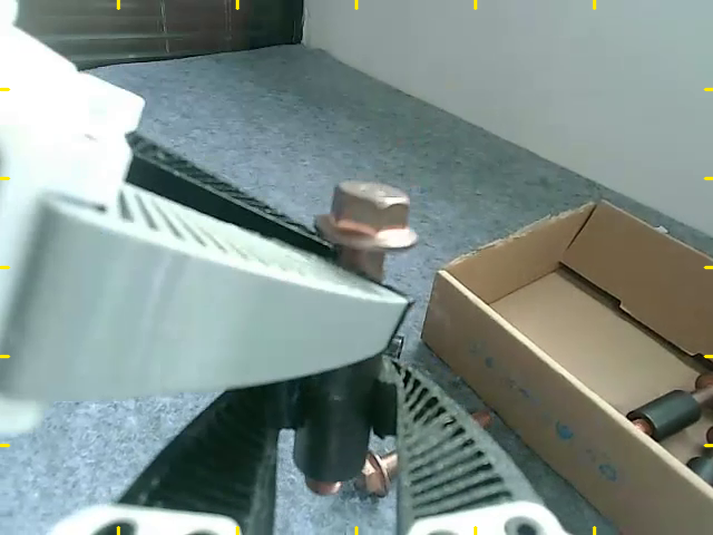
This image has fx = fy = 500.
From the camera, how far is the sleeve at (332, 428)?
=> 11 cm
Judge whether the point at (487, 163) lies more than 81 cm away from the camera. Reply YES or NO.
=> NO
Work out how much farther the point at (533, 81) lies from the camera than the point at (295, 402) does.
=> 38 cm
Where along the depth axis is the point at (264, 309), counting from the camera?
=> 7 cm
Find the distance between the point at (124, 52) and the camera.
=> 59 cm
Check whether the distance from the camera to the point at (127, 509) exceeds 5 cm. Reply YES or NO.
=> YES
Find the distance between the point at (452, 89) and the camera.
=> 56 cm
